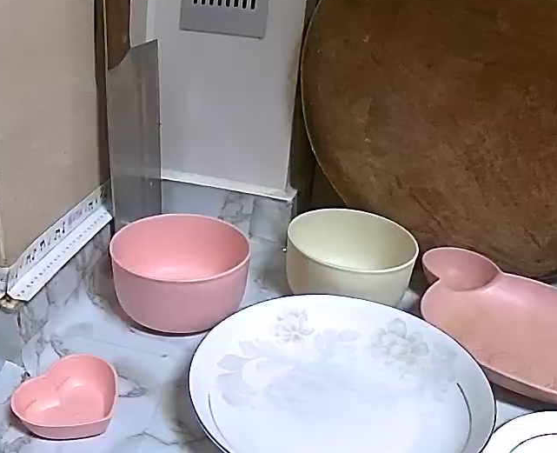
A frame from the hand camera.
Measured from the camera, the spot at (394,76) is 54.9 centimeters away.
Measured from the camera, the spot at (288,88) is 59.0 centimeters away.
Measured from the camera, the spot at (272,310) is 49.3 centimeters away.
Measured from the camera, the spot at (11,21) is 38.5 centimeters away.
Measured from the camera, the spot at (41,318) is 46.8 centimeters away.
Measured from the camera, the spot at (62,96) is 47.2 centimeters away.
